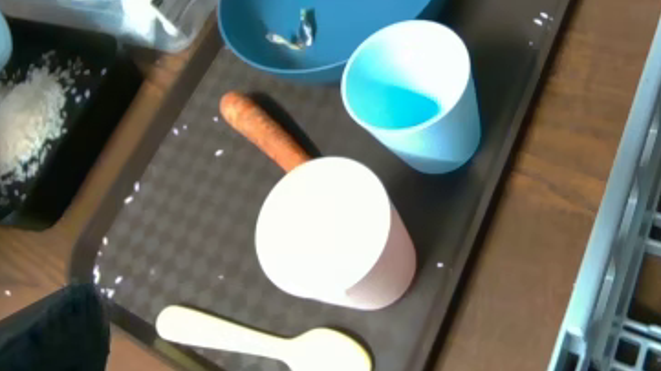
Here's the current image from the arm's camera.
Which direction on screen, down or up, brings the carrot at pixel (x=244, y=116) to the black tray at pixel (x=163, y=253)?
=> Down
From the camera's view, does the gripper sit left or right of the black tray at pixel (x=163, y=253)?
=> Right
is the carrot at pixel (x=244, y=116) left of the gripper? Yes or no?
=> Yes
